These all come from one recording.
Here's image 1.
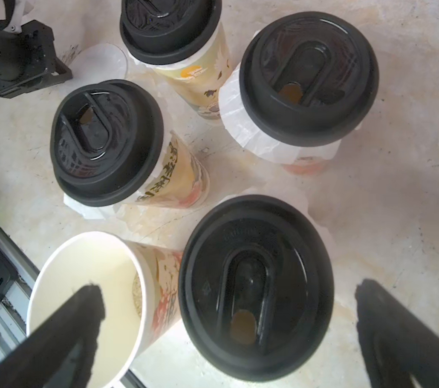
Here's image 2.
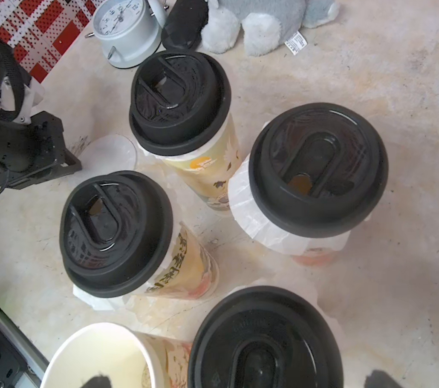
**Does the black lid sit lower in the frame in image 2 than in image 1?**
yes

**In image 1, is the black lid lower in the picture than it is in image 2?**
no

